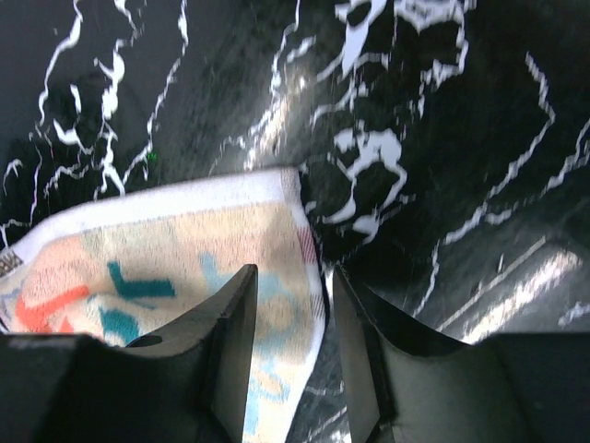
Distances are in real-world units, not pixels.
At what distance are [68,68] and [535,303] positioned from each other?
21.9cm

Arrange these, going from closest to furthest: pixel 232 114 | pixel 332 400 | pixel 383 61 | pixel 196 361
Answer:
pixel 196 361, pixel 383 61, pixel 232 114, pixel 332 400

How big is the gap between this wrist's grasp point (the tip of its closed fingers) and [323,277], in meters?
0.014

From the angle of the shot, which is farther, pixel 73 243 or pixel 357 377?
pixel 73 243

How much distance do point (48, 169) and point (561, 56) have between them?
8.95 inches

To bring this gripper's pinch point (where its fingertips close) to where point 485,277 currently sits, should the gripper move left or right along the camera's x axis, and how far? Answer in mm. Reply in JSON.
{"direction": "right", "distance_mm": 71}

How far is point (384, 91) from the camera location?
0.407ft

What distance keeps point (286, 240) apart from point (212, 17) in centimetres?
9.1

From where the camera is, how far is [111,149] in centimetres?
17.1

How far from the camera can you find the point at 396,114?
0.125m

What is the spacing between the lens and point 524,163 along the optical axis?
0.385ft

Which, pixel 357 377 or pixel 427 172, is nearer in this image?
pixel 357 377

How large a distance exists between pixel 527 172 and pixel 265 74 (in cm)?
9.8

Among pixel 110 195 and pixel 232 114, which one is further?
pixel 110 195

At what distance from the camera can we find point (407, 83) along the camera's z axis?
121 mm

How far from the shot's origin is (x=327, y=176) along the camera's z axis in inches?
5.54

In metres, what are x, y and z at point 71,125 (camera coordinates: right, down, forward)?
(-0.111, -0.049, 0.174)

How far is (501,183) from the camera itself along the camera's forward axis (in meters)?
0.121

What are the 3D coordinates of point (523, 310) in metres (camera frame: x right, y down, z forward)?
(0.084, 0.032, 0.133)

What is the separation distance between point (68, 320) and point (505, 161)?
212 millimetres

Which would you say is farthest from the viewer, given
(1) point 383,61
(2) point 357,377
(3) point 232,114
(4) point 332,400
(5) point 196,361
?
(4) point 332,400

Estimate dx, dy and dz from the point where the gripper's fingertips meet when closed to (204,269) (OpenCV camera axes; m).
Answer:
(-0.044, 0.002, 0.024)

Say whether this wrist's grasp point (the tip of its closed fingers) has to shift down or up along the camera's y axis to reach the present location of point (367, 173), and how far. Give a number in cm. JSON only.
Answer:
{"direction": "up", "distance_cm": 3.9}

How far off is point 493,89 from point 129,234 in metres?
0.169

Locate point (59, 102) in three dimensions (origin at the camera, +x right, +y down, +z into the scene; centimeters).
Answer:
(-11.5, -5.9, 17.2)

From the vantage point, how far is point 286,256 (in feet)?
0.517

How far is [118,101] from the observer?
16.1 centimetres
